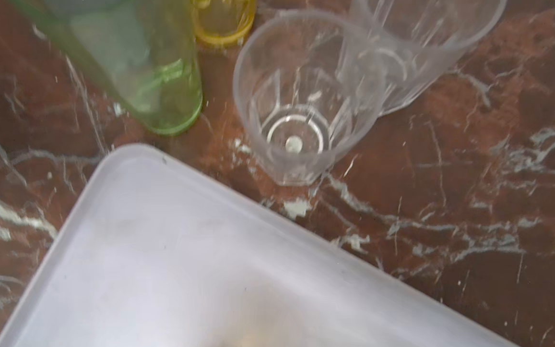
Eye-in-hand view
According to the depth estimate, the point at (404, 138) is 0.281m from the camera.
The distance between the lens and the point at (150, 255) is 0.243m.
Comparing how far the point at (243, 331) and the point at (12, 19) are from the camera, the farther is the point at (12, 19).
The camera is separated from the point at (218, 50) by 0.299m.
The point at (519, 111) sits 0.291m from the camera.
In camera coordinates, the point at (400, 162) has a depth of 0.275m.
